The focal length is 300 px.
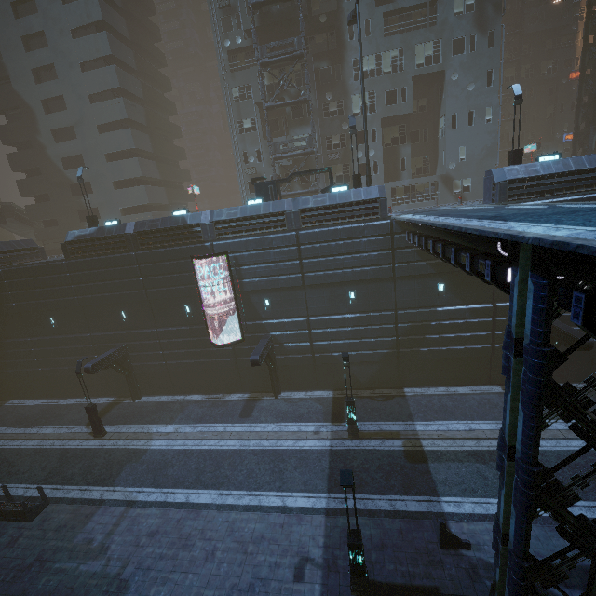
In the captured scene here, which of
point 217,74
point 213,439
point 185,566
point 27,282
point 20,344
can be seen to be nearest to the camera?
point 185,566

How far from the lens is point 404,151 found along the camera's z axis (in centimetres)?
3109

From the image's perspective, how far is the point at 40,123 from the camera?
1348 inches

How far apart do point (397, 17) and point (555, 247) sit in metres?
35.0

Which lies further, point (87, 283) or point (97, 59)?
point (97, 59)

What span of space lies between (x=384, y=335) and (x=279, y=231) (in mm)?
10083

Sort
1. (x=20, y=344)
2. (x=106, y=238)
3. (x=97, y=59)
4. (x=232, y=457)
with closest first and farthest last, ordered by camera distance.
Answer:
(x=232, y=457) → (x=106, y=238) → (x=20, y=344) → (x=97, y=59)

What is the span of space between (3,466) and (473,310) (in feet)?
105

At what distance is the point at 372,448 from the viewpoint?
1661 centimetres

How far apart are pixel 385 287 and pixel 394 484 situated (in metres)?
11.2

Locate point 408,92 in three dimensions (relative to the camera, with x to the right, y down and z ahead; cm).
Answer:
(1050, -1954, 2836)

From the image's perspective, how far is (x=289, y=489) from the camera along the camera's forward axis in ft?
48.6

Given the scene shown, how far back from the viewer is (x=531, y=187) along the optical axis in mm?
17469

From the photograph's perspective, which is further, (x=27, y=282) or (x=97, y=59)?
(x=97, y=59)

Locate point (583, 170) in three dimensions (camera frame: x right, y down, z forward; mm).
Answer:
(15954, -7105, 16656)

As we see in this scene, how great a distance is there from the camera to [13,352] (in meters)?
25.9

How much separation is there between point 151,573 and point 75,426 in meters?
15.1

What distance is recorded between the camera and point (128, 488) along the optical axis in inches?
636

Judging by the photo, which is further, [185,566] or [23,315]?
[23,315]

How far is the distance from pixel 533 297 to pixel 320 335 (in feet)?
51.6

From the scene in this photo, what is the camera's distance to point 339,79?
29000mm

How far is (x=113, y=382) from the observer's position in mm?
25484

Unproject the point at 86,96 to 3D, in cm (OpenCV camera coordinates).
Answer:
(-2324, -2212, 3269)
